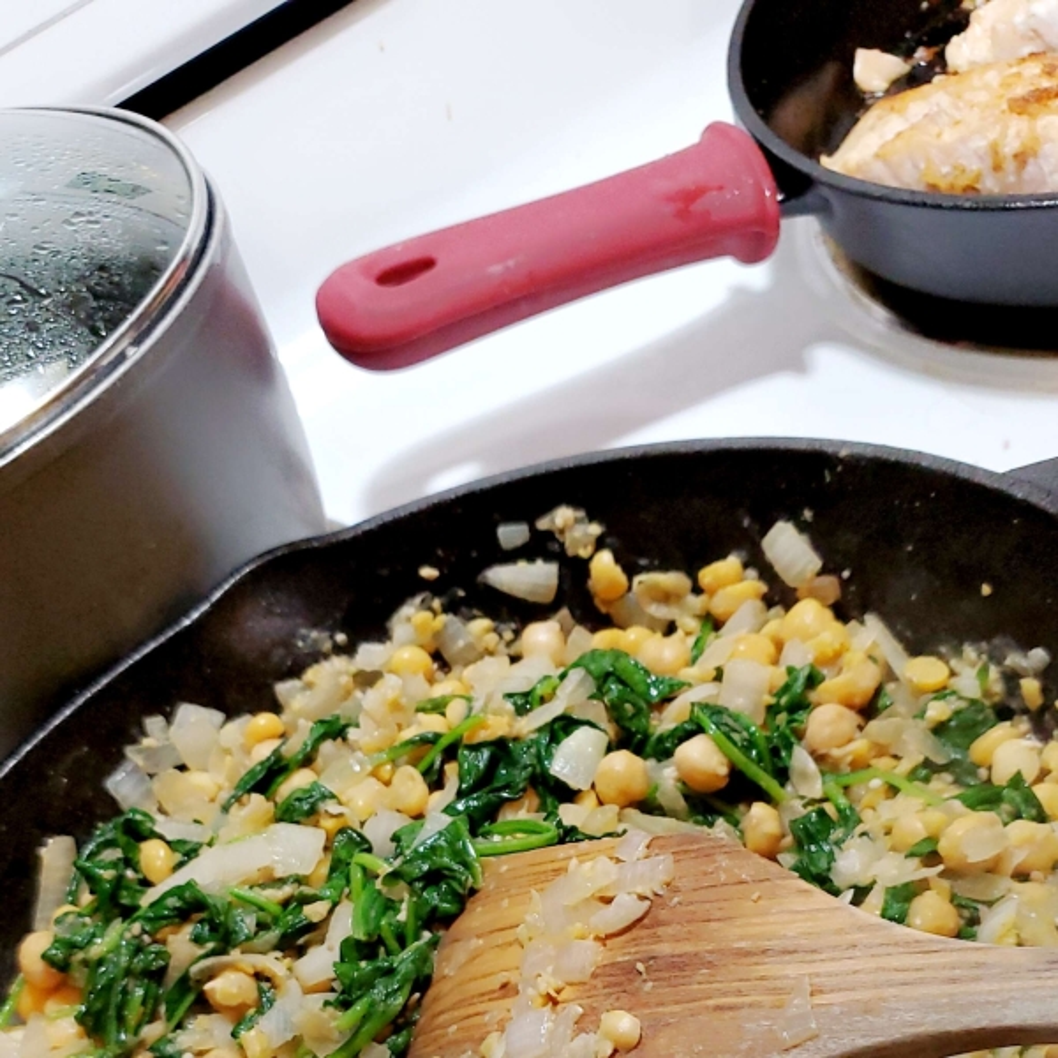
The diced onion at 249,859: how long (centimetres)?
4.2 centimeters
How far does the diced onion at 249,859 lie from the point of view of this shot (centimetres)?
38.7 centimeters
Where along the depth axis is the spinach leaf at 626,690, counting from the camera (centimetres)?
40.0 centimeters
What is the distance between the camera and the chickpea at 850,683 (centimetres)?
39.2 centimeters
